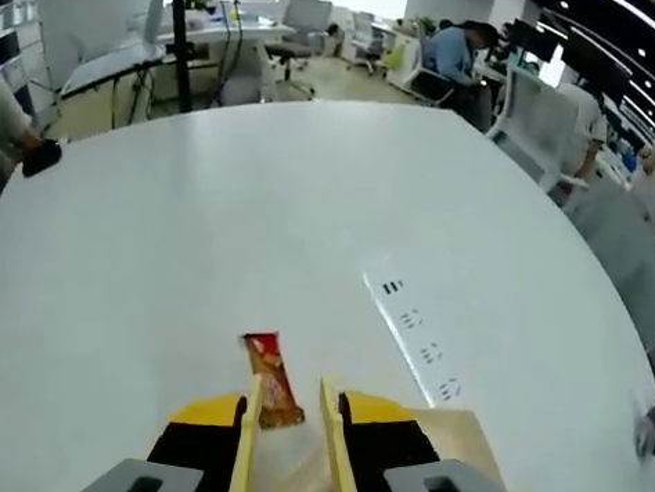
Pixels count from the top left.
[INFO] the spot at (279, 89) z-depth (metres): 2.284
[INFO] nearer to lens (the spot at (490, 240) / the spot at (154, 61)): spot at (490, 240)
[INFO] sensor-to-spot at (65, 284) distance (metres): 0.229
[INFO] the spot at (326, 283) camera range (metres): 0.302
[INFO] deeper object, the spot at (399, 81) vs the spot at (115, 151): spot at (399, 81)
[INFO] the spot at (115, 151) to the spot at (65, 284) dist (metres): 0.282
